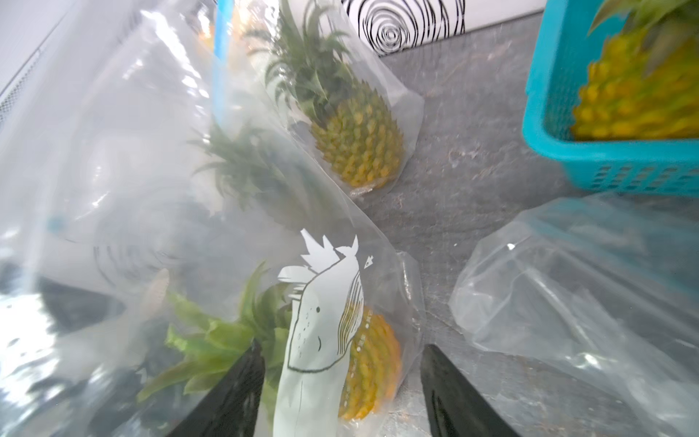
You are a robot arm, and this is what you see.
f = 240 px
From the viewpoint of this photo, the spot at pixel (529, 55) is 13.3 in away.
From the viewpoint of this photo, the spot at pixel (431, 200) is 13.1 in away.
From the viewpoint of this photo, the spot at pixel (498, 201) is 11.2 in away.
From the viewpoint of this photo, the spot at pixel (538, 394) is 8.1 in away.
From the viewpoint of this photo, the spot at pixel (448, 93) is 15.4 in away.
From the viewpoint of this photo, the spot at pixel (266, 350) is 6.1 in away.
